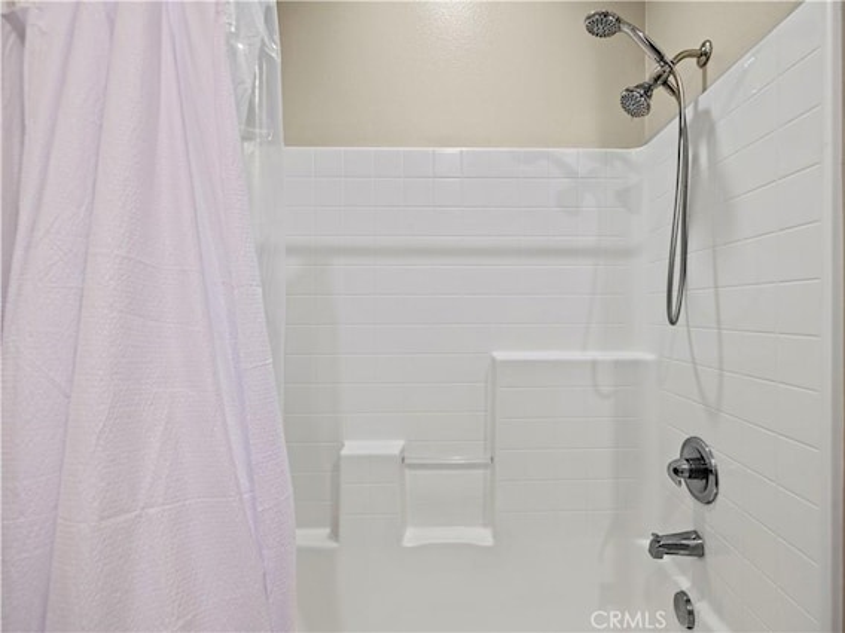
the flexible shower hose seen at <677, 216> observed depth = 156 centimetres.
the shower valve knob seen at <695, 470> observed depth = 145 centimetres.
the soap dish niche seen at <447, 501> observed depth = 185 centimetres.
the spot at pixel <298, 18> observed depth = 187 centimetres.
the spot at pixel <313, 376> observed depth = 184 centimetres.
